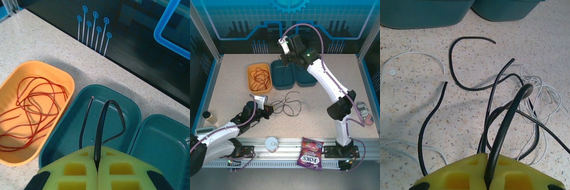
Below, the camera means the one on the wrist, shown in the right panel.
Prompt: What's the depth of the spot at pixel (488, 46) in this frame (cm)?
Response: Somewhere near 29.6 centimetres.

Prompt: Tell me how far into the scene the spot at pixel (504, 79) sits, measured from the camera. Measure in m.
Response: 0.274 metres, roughly.

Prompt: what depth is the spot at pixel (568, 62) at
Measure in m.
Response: The camera is 0.398 metres from the spot at pixel (568, 62).

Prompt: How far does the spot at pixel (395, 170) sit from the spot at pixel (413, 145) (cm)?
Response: Roughly 2.5 centimetres.

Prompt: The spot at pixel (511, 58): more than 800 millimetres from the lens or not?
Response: No

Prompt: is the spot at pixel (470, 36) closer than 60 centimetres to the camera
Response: Yes

